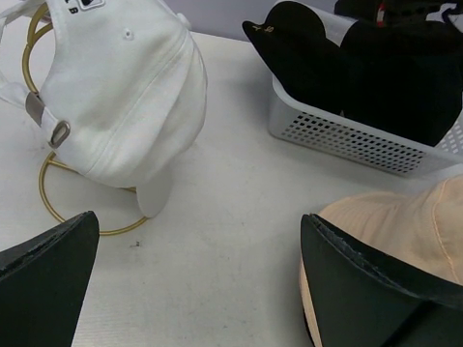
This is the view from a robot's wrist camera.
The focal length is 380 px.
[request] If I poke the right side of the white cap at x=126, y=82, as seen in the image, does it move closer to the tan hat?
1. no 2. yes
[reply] 1. no
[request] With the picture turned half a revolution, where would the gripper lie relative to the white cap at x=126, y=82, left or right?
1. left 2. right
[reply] 1. left
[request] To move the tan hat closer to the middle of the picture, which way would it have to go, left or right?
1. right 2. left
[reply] 2. left
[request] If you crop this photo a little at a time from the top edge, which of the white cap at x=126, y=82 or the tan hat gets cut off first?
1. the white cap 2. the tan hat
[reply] 1. the white cap
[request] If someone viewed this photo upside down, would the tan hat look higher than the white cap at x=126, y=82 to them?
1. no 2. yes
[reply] 2. yes
